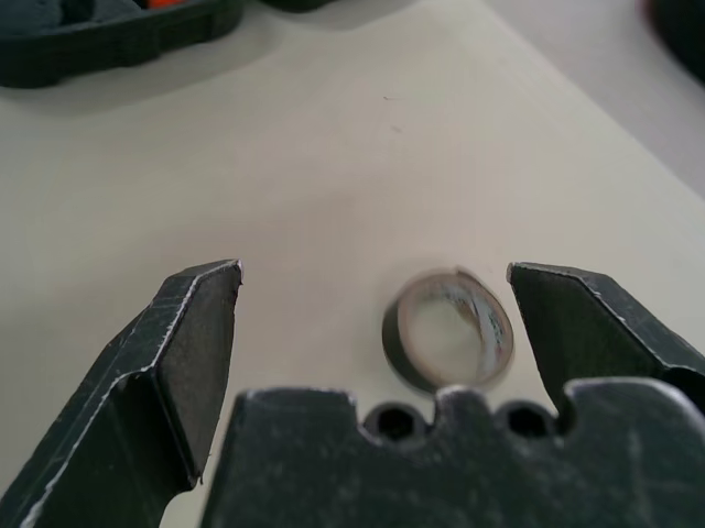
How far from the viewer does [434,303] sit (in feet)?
0.641

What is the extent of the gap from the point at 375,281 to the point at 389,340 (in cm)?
2.8

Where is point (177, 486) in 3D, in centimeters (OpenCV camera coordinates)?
(-2.7, 3.5, 6.7)

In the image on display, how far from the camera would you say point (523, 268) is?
9.8cm

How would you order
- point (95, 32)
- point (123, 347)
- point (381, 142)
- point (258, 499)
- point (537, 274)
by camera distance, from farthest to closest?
1. point (381, 142)
2. point (95, 32)
3. point (537, 274)
4. point (123, 347)
5. point (258, 499)

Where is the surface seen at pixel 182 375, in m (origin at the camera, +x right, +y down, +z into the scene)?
(-0.025, 0.017, 0.065)

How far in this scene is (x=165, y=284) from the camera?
3.01 inches

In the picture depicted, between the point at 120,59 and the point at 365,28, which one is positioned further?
the point at 365,28

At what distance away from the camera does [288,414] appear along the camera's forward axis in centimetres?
5.2

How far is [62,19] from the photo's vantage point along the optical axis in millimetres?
186

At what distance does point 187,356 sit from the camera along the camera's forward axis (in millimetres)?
67

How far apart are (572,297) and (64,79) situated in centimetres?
22.0

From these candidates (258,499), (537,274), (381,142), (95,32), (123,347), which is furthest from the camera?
(381,142)

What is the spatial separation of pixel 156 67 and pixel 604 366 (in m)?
0.223

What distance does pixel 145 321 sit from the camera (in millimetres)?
66

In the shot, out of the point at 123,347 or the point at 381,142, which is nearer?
the point at 123,347

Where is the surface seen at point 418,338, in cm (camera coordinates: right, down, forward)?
(3.0, 3.4, 18.6)

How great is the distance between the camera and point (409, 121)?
9.63 inches

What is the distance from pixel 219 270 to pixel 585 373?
0.070 m

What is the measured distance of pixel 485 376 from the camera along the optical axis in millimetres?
177

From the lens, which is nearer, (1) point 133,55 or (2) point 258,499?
(2) point 258,499

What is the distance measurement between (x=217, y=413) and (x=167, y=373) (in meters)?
0.022

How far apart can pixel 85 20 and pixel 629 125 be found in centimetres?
33.6
